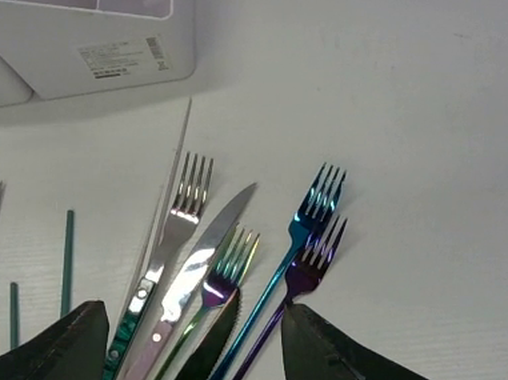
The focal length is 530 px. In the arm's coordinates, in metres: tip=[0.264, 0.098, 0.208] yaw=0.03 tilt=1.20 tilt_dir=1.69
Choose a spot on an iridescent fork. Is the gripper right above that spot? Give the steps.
Iridescent fork: at (310, 266)
Spot straight below the gripper: (273, 375)
Offset right in the picture ≈ 0.029 m
Offset up in the picture ≈ 0.071 m
Picture right, in the arm's axes = (cos(yaw), sin(yaw)) = (cos(0.03), sin(0.03)) = (1.000, 0.030)
Picture up, in the arm's axes = (-sin(yaw), cos(yaw)) = (-0.030, 1.000)
Move = offset right × picture right + offset up × picture up = 0.029 × (1.000, 0.030) + 0.071 × (-0.030, 1.000) = (0.027, 0.072) m
New position = tip + move = (0.264, 0.098) + (0.027, 0.072) = (0.291, 0.170) m
Distance to move = √(0.027² + 0.072²) = 0.077 m
Lined up (within 0.02 m)? 0.077 ≥ 0.02, so no
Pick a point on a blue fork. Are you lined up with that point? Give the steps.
Blue fork: at (310, 222)
Spot straight below the gripper: (273, 375)
Offset right in the picture ≈ 0.031 m
Offset up in the picture ≈ 0.102 m
Picture right, in the arm's axes = (cos(yaw), sin(yaw)) = (cos(0.03), sin(0.03)) = (1.000, 0.030)
Picture up, in the arm's axes = (-sin(yaw), cos(yaw)) = (-0.030, 1.000)
Move = offset right × picture right + offset up × picture up = 0.031 × (1.000, 0.030) + 0.102 × (-0.030, 1.000) = (0.028, 0.103) m
New position = tip + move = (0.264, 0.098) + (0.028, 0.103) = (0.292, 0.201) m
Distance to move = √(0.028² + 0.103²) = 0.107 m
Lined up (within 0.02 m)? 0.107 ≥ 0.02, so no
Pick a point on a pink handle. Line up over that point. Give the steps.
Pink handle: at (132, 376)
Spot straight below the gripper: (273, 375)
Offset right in the picture ≈ -0.096 m
Offset up in the picture ≈ 0.002 m
Picture right, in the arm's axes = (cos(yaw), sin(yaw)) = (cos(0.03), sin(0.03)) = (1.000, 0.030)
Picture up, in the arm's axes = (-sin(yaw), cos(yaw)) = (-0.030, 1.000)
Move = offset right × picture right + offset up × picture up = -0.096 × (1.000, 0.030) + 0.002 × (-0.030, 1.000) = (-0.096, -0.001) m
New position = tip + move = (0.264, 0.098) + (-0.096, -0.001) = (0.168, 0.097) m
Distance to move = √((-0.096)² + (-0.001)²) = 0.096 m
Lined up already (within 0.02 m)? 0.096 ≥ 0.02, so no
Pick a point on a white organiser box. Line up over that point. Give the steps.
White organiser box: at (96, 19)
Spot straight below the gripper: (273, 375)
Offset right in the picture ≈ -0.100 m
Offset up in the picture ≈ 0.236 m
Picture right, in the arm's axes = (cos(yaw), sin(yaw)) = (cos(0.03), sin(0.03)) = (1.000, 0.030)
Picture up, in the arm's axes = (-sin(yaw), cos(yaw)) = (-0.030, 1.000)
Move = offset right × picture right + offset up × picture up = -0.100 × (1.000, 0.030) + 0.236 × (-0.030, 1.000) = (-0.107, 0.233) m
New position = tip + move = (0.264, 0.098) + (-0.107, 0.233) = (0.157, 0.331) m
Distance to move = √((-0.107)² + 0.233²) = 0.256 m
Lined up already (within 0.02 m)? 0.256 ≥ 0.02, so no
